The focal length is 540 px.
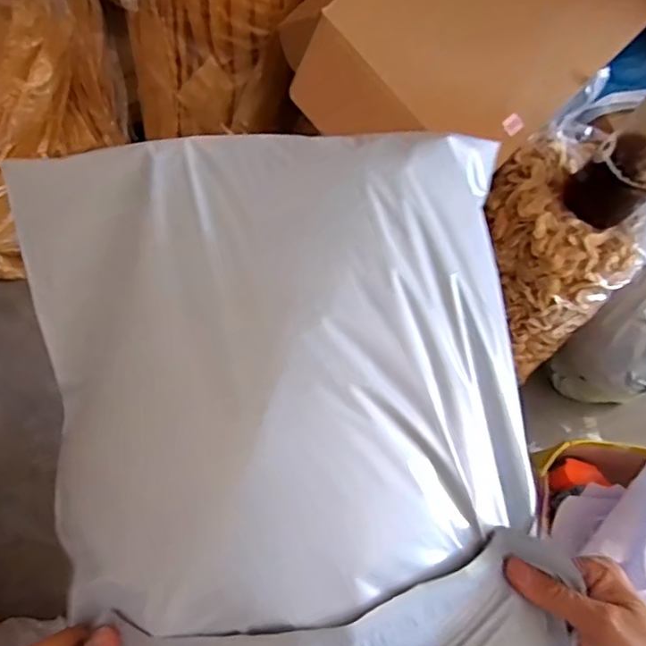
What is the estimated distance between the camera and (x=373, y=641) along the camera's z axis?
0.281 m

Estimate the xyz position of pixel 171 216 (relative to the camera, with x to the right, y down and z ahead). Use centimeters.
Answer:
(-9.7, -6.4, 34.3)

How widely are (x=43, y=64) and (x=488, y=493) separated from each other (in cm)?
79.8

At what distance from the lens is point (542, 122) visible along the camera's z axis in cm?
71.7

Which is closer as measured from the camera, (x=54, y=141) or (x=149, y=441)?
(x=149, y=441)

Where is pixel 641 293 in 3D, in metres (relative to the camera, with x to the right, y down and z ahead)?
(0.372, -0.024, 0.727)

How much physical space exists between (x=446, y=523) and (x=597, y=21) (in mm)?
621

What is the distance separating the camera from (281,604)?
26.6 cm

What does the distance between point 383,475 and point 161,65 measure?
2.227 ft

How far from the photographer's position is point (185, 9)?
2.417 feet

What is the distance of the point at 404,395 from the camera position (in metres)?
0.325

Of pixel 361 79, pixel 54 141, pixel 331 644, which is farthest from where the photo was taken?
pixel 54 141

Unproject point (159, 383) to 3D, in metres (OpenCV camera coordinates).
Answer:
(-0.097, 0.037, 0.305)

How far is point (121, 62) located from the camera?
84.1 cm

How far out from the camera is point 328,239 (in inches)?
13.48

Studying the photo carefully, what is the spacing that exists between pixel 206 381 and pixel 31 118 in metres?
0.652

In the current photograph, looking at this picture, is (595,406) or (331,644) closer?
(331,644)

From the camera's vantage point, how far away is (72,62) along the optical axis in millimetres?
831

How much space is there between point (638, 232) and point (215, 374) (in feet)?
1.851

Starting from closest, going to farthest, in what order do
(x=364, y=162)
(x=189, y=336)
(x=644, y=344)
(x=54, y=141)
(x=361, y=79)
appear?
(x=189, y=336) → (x=364, y=162) → (x=361, y=79) → (x=644, y=344) → (x=54, y=141)

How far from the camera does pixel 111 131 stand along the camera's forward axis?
2.846 ft

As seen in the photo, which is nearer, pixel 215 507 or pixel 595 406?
pixel 215 507

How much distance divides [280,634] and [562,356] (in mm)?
672
